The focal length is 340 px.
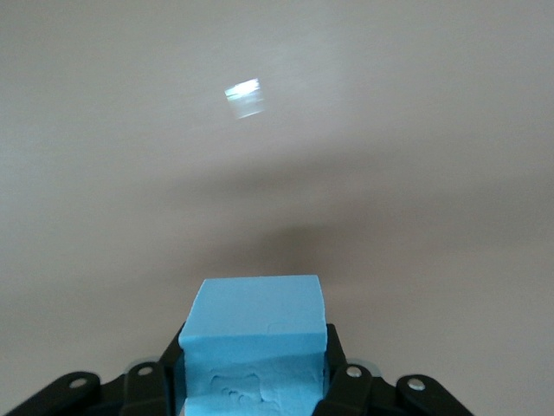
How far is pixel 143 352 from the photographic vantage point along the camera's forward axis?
380mm

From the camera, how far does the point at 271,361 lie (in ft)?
0.429

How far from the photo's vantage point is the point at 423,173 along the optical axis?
32.2cm

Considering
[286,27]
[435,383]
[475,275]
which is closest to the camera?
[435,383]

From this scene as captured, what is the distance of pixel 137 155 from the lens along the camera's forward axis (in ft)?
1.057

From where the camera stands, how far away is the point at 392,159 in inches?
12.56

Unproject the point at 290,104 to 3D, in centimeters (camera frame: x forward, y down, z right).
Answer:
(30.7, -9.8, 1.0)

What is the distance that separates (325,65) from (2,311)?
43.0cm

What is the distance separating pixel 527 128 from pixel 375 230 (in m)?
0.168

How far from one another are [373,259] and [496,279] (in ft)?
0.434

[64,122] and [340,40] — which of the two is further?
[64,122]

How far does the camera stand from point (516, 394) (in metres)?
0.383

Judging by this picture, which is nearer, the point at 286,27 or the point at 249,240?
the point at 286,27

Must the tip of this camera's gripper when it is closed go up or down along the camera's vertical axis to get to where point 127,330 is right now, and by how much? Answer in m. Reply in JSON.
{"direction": "down", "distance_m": 0.071}

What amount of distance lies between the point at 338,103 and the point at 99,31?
0.726ft

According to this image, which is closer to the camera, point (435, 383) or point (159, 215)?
point (435, 383)

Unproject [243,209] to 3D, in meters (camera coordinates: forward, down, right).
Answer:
(0.335, -0.002, -0.036)

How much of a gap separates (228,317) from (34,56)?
0.314m

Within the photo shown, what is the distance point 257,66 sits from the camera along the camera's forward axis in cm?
29.9

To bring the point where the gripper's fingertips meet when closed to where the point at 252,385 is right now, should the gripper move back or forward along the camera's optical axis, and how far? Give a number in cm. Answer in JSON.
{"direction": "back", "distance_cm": 3.2}

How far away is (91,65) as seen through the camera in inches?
11.85

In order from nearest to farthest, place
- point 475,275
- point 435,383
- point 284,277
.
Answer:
point 435,383, point 284,277, point 475,275

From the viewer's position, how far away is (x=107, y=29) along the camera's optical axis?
0.293 metres

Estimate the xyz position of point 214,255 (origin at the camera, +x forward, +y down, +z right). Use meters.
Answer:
(0.348, 0.045, -0.068)

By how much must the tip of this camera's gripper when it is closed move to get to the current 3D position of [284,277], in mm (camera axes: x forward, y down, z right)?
(11, -28, 13)

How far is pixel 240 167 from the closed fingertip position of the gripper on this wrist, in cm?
19.3

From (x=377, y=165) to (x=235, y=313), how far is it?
227 millimetres
